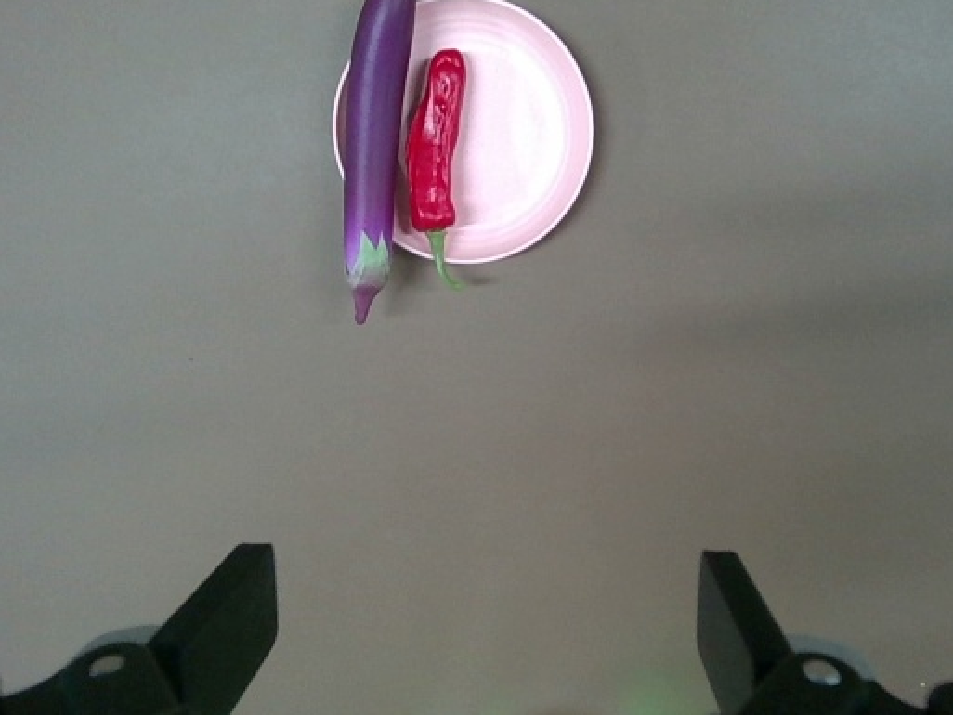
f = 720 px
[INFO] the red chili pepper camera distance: 53 cm
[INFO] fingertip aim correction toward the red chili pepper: Left 6 cm / up 18 cm
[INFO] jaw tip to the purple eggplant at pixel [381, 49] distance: 42 cm
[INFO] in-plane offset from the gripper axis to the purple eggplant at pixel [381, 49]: Left 9 cm / up 22 cm
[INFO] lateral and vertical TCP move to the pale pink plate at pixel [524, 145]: Right 0 cm / up 16 cm
